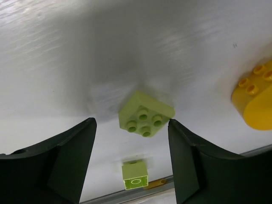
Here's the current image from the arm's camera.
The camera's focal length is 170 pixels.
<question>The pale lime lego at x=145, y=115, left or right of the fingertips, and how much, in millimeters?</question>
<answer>right 14 millimeters</answer>
